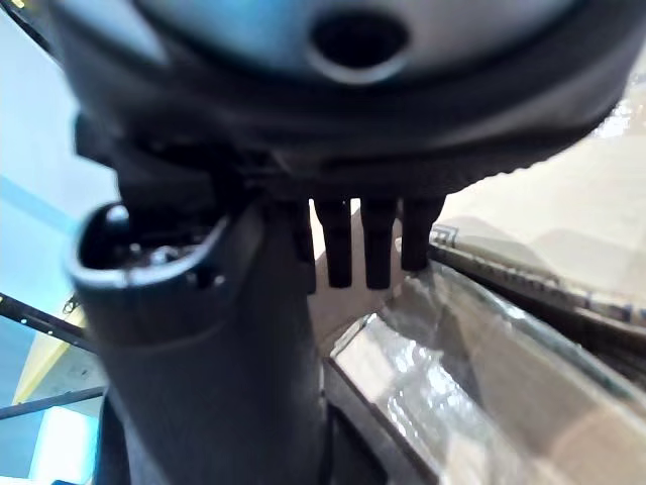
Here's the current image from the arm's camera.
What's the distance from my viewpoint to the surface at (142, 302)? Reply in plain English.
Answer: The surface at (142, 302) sits 44 millimeters from the camera.
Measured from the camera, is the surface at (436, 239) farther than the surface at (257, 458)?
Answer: yes
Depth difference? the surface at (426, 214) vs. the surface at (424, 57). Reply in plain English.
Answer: Depth-wise, the surface at (426, 214) exceeds the surface at (424, 57) by 56 millimeters.
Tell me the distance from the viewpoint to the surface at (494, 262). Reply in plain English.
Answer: The distance from the camera to the surface at (494, 262) comes out to 106 millimeters.
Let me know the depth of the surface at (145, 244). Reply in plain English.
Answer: Relative to the camera, the surface at (145, 244) sits at a depth of 54 millimeters.
